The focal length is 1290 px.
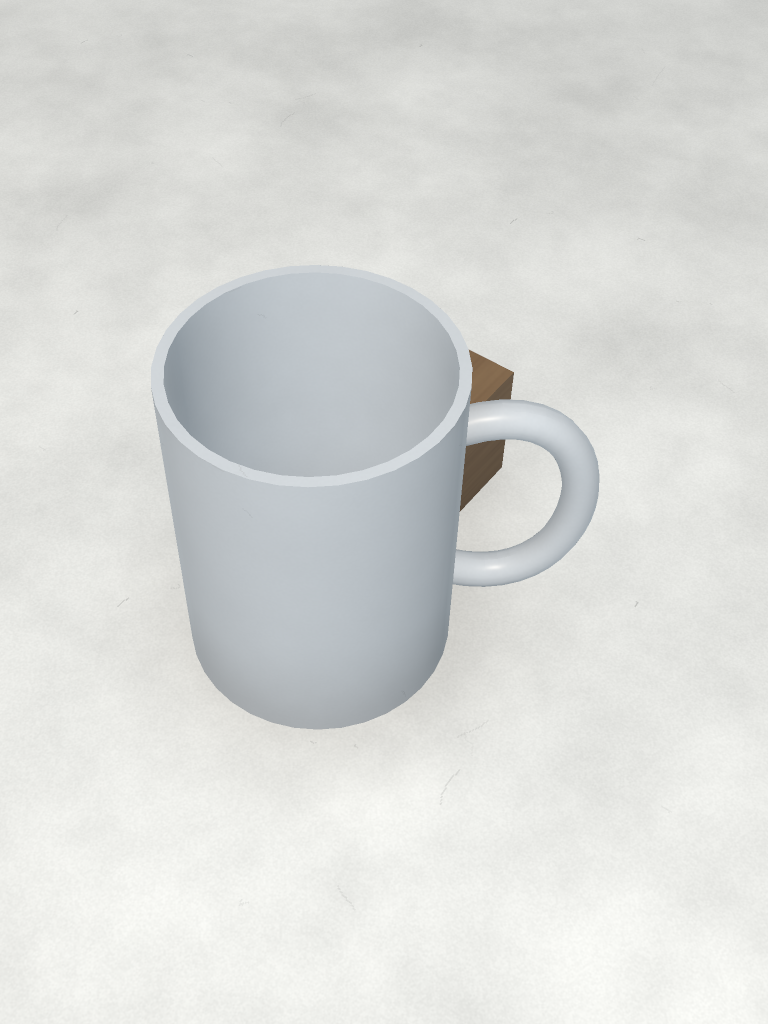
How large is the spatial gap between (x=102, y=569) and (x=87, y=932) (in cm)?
11.5

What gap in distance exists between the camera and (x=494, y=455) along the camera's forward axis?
1.360ft

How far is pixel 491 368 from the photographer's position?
15.53 inches

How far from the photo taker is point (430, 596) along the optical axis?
0.339m

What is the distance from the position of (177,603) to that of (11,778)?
71 mm

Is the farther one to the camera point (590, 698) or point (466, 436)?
point (590, 698)

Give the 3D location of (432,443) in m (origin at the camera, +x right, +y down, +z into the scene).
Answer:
(0.011, -0.015, 0.292)

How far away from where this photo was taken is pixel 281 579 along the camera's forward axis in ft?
1.015

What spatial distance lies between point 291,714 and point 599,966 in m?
0.103

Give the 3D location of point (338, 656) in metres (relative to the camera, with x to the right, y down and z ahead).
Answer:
(-0.012, 0.037, 0.334)

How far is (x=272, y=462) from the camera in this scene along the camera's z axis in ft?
1.248

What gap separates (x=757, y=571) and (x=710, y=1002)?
137 millimetres

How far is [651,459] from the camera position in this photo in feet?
1.409

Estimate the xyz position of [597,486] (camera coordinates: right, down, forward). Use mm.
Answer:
(56, -7, 338)

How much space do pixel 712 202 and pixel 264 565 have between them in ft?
0.991

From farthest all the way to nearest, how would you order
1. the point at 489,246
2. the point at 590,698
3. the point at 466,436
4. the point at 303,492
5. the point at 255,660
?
the point at 489,246 > the point at 590,698 > the point at 255,660 > the point at 466,436 > the point at 303,492

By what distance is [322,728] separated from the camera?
36.0cm

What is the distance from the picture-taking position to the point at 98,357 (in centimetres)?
45.7

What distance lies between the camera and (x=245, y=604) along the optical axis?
32.2cm

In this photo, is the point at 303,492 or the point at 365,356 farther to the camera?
the point at 365,356

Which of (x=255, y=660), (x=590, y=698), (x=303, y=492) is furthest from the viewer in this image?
(x=590, y=698)

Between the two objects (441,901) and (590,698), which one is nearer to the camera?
(441,901)

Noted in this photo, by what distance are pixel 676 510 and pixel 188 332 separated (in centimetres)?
17.7
